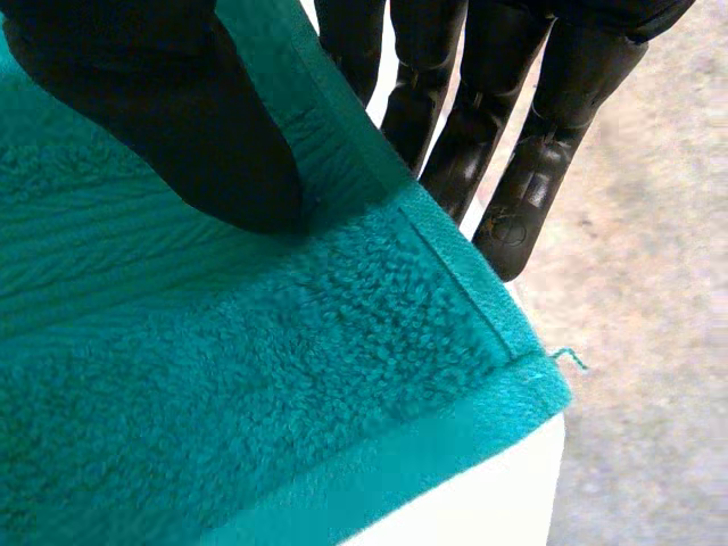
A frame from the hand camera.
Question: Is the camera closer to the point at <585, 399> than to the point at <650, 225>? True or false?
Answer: False

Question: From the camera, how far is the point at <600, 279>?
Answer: 530 millimetres

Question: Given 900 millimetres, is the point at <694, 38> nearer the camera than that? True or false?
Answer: True

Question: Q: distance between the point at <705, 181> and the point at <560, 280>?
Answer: 178 millimetres

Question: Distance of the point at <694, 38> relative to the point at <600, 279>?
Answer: 260 millimetres

